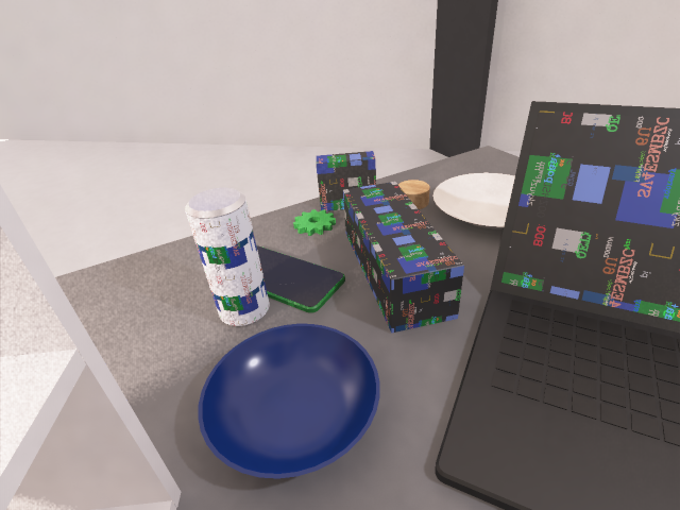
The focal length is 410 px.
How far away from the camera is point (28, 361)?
0.188m

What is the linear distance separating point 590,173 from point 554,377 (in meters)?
0.191

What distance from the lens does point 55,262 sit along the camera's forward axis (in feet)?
6.627

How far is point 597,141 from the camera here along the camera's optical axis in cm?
37.9

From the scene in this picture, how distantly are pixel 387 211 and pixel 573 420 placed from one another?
0.260 m

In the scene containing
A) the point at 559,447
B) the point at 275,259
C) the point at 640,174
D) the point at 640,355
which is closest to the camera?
the point at 559,447

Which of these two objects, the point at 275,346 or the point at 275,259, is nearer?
the point at 275,346

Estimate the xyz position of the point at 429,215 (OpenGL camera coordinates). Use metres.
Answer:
(0.126, 0.056, -0.580)

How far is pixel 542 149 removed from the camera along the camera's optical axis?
0.398m

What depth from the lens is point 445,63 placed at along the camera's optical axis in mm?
2484

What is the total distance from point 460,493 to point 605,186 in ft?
0.961

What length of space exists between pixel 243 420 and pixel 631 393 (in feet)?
0.980

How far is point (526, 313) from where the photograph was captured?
39.0 cm

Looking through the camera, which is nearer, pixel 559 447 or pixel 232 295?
pixel 559 447

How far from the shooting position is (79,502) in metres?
0.268

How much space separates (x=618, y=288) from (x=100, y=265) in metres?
0.587

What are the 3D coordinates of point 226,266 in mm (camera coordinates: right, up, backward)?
(-103, -10, -375)

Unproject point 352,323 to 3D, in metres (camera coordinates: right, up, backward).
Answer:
(0.012, -0.069, -0.415)

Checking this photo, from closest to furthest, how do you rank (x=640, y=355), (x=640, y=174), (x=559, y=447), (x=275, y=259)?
(x=559, y=447) < (x=640, y=355) < (x=640, y=174) < (x=275, y=259)

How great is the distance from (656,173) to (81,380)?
0.454 metres

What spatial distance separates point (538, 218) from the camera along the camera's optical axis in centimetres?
40.2

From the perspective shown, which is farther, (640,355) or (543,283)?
(543,283)

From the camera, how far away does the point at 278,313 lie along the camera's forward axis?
1.425ft
